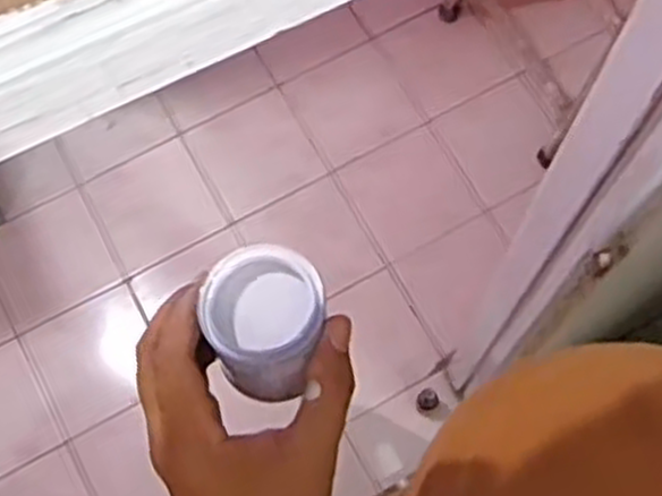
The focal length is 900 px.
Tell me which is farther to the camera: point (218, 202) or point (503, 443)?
point (218, 202)

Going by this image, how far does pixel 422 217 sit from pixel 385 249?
0.137m

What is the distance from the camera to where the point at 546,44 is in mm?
2548

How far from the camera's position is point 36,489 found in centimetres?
259.0

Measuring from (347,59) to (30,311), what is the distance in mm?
1189

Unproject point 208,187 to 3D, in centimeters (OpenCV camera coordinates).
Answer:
(-35.6, -17.6, 262.6)

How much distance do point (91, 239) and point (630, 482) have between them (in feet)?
7.871

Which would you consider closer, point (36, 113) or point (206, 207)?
point (36, 113)

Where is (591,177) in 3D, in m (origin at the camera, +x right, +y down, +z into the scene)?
(0.277, -0.076, 0.960)

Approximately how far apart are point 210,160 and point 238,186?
114 millimetres

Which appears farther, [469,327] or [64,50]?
[469,327]

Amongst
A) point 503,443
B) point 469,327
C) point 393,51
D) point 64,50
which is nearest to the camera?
point 64,50

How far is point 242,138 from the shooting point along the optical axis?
266.5cm

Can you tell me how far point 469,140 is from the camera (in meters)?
2.554

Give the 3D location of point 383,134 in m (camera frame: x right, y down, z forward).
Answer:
(0.154, -0.332, 2.638)

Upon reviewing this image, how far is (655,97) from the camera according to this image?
76.5 cm

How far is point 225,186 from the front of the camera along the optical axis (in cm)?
262.4

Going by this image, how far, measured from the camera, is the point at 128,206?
2.651m

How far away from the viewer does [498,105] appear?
2.558 m

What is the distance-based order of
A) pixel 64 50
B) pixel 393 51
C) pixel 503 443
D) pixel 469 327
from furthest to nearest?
pixel 393 51
pixel 469 327
pixel 503 443
pixel 64 50

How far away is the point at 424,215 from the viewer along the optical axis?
2.542 metres

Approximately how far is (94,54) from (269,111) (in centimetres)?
243.4

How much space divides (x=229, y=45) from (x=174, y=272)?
2374 mm
